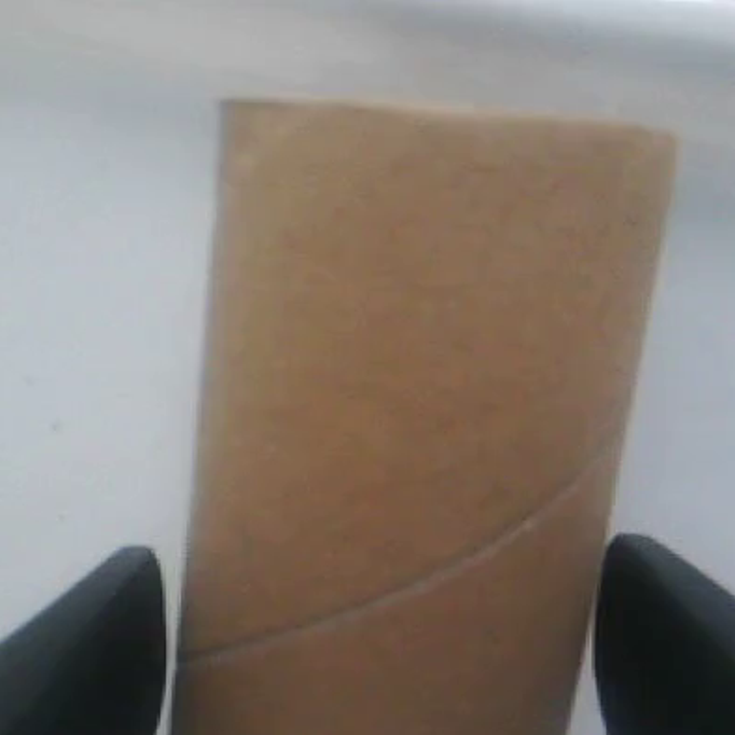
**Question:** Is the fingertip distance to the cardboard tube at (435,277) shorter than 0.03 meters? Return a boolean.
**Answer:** False

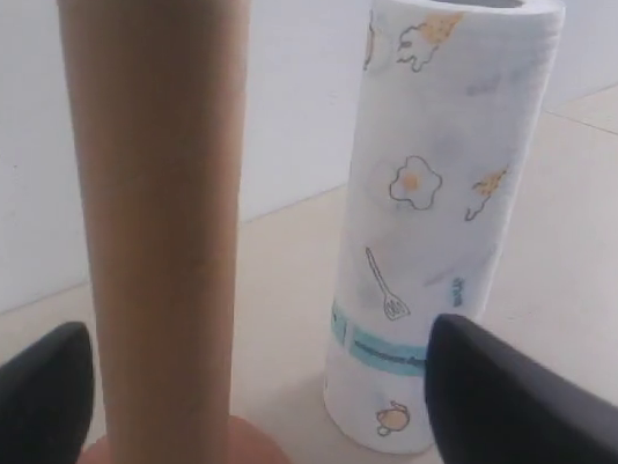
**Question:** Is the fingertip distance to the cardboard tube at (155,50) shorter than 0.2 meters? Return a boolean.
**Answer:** True

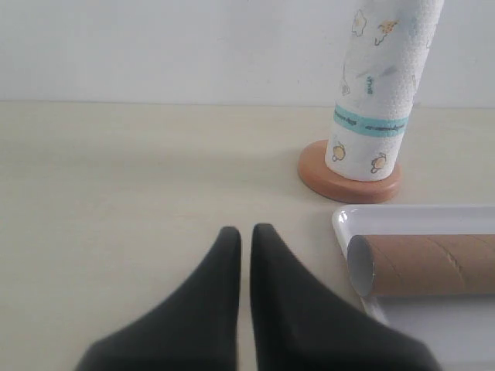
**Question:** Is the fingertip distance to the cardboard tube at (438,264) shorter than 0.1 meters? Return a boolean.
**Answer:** False

